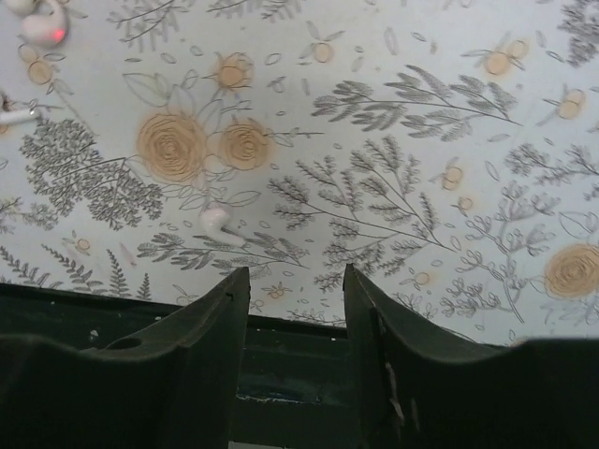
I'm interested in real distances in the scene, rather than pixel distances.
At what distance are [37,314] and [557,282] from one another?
35.6cm

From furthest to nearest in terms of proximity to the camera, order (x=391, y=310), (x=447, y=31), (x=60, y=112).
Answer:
(x=60, y=112) → (x=447, y=31) → (x=391, y=310)

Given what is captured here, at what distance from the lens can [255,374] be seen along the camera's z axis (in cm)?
27.5

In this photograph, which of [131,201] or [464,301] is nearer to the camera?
[131,201]

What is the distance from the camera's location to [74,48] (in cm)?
19.0

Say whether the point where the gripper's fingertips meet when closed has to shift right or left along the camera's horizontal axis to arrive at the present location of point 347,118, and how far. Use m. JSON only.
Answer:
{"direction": "right", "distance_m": 0.027}

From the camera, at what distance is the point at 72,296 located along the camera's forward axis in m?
0.26

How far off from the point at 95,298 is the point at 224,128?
0.15 metres

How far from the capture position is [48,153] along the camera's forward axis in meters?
0.21

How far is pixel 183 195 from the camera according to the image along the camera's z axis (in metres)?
0.22

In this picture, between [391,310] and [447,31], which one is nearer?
[391,310]

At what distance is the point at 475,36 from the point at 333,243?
0.438ft

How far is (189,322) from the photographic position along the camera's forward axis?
3.49 inches

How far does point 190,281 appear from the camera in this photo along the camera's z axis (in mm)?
244

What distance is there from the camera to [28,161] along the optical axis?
215 millimetres

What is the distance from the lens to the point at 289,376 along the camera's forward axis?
10.85 inches

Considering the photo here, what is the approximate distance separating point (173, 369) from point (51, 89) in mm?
204

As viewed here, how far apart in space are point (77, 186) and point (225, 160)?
0.09 metres

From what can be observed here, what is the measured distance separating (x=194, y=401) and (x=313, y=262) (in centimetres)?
16.4

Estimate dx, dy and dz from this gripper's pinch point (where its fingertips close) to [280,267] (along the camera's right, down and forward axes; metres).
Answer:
(-0.011, 0.006, 0.088)

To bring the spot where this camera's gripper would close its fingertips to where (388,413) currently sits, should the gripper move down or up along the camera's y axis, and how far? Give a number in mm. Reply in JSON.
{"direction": "down", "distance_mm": 20}

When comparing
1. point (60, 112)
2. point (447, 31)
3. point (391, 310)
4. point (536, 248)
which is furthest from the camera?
point (536, 248)

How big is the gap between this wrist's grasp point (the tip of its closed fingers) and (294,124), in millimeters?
93

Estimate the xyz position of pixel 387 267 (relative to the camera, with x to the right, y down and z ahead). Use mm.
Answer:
(56, 25, 235)

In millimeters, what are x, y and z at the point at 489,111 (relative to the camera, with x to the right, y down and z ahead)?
(102, -63, 196)

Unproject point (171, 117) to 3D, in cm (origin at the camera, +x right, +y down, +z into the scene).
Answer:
(-7.1, -6.1, 20.2)
